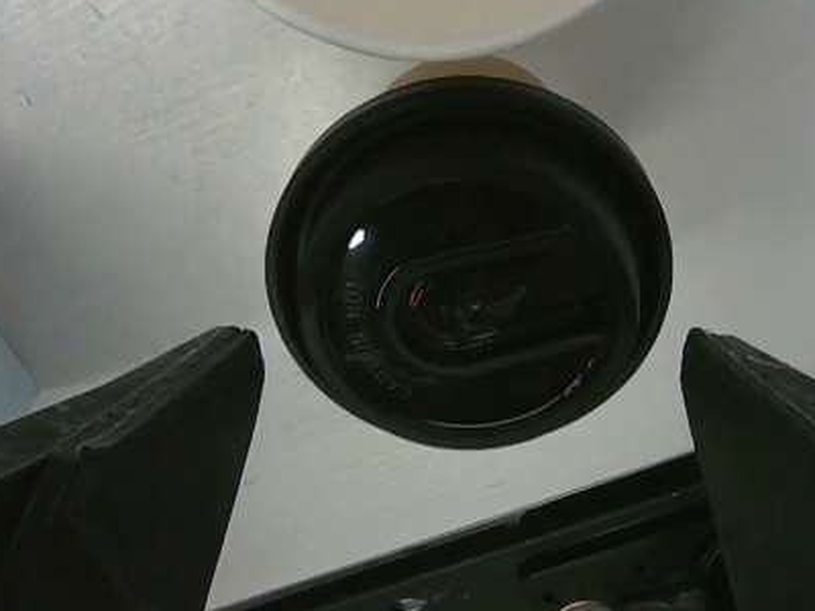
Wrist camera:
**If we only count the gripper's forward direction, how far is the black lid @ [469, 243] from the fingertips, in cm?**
That'd be 1.5 cm.

